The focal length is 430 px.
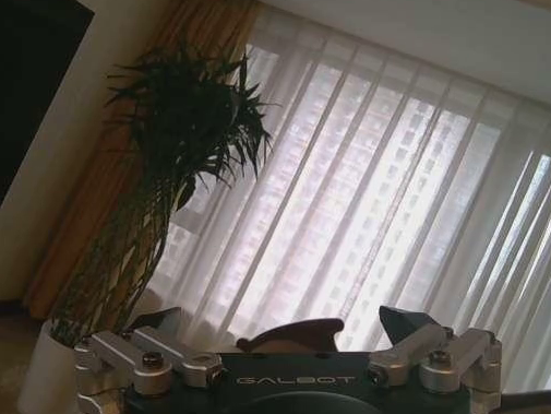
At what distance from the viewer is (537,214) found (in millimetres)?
2308

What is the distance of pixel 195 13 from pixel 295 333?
1943 millimetres

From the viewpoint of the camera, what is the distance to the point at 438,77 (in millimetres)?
2466

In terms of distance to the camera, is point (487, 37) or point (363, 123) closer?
point (487, 37)

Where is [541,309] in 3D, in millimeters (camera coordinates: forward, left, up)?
(2240, -1371, -530)

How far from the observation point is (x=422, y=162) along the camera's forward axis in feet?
7.93

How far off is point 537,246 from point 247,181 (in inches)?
63.18

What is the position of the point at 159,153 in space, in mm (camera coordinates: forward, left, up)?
(1816, 492, 227)

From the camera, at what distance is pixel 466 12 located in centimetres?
178.4

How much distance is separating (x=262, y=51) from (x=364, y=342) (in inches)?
71.24

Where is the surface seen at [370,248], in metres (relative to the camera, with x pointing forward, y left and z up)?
(2.389, -0.522, -0.230)

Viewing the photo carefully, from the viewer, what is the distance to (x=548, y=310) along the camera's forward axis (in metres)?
2.24

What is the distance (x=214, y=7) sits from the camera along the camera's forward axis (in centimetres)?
257.0

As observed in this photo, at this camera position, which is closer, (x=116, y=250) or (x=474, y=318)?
(x=116, y=250)

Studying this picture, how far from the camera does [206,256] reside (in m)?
2.53

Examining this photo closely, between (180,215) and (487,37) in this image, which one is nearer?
(487,37)

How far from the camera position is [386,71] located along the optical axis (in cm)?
251.7

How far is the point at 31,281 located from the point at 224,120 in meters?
1.69

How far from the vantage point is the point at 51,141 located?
2226 millimetres

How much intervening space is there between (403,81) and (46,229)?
2.25 m

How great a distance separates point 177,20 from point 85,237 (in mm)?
1404
